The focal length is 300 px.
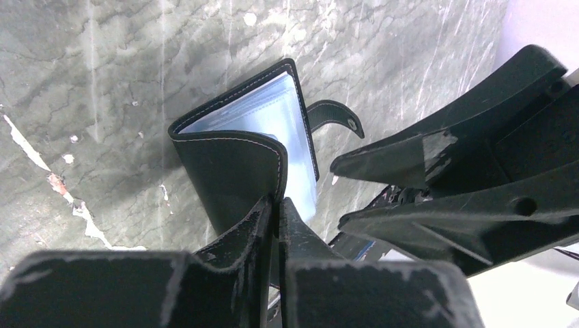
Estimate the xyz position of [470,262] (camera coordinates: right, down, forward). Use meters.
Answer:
(0.101, 0.054, 0.162)

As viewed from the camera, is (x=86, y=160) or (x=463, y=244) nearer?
(x=86, y=160)

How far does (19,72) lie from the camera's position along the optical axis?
105 mm

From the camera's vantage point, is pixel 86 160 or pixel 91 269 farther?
pixel 86 160

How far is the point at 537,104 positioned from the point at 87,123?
0.215 m

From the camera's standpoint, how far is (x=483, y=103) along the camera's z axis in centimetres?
15.3

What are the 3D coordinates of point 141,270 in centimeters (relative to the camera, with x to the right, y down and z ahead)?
(-1.7, 1.2, 3.3)

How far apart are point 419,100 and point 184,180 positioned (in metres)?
0.289

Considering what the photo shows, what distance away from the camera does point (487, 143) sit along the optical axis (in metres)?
0.169

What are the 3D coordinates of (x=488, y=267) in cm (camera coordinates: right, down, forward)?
(10.6, 5.4, 15.5)

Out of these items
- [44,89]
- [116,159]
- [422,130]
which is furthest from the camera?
[422,130]

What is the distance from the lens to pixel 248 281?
2.40 inches

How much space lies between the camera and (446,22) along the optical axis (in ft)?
1.067

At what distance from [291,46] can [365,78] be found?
0.093m

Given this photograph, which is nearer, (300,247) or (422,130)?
(300,247)

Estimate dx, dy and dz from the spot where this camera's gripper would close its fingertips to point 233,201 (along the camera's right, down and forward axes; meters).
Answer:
(-0.022, 0.001, 0.004)

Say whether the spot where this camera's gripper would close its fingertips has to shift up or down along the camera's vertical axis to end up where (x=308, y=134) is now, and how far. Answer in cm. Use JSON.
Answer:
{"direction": "up", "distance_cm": 3.9}

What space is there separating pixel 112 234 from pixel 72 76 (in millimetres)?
78

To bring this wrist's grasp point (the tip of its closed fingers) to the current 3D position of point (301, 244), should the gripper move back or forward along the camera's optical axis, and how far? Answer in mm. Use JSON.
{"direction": "back", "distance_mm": 64}

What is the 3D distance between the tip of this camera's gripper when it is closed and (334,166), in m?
0.048

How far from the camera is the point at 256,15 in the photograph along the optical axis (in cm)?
16.2

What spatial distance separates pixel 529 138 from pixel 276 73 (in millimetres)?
141

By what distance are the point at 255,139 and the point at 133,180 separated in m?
0.067

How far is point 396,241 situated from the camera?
0.163 m

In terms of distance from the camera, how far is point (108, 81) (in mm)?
125

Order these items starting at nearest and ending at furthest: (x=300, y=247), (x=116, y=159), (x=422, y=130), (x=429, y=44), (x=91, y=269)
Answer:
(x=91, y=269) → (x=300, y=247) → (x=116, y=159) → (x=422, y=130) → (x=429, y=44)

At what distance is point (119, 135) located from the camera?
135 millimetres
